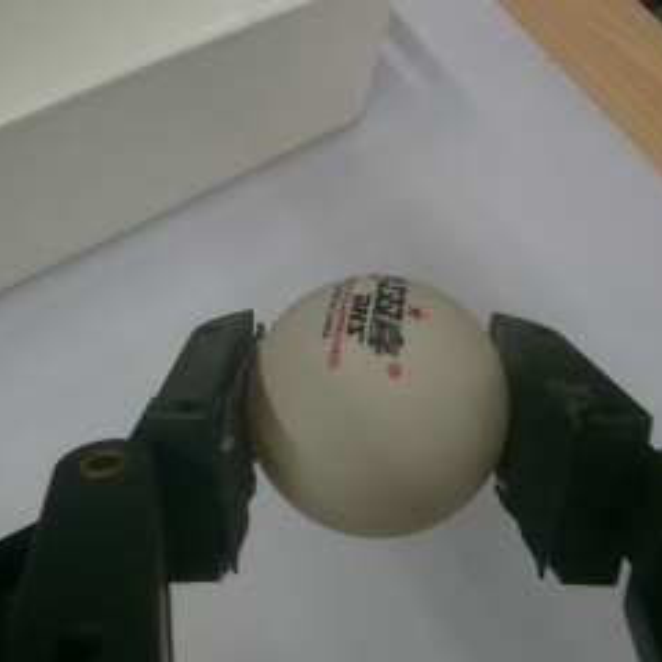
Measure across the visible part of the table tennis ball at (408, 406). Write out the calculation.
Physical size ≈ 3.8 cm
Edge pixels: (249, 406), (506, 406)
Apparent size = 506 - 249 = 257 px
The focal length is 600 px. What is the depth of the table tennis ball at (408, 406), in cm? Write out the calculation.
Depth = focal length × physical size / apparent size = 600 × 3.8 / 257 = 8.9 cm
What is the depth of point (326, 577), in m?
0.231
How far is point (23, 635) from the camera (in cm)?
4.7
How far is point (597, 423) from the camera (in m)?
0.070
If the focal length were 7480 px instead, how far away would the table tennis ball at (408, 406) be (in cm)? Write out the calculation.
Depth = focal length × physical size / apparent size = 7480 × 3.8 / 257 = 110.6 cm
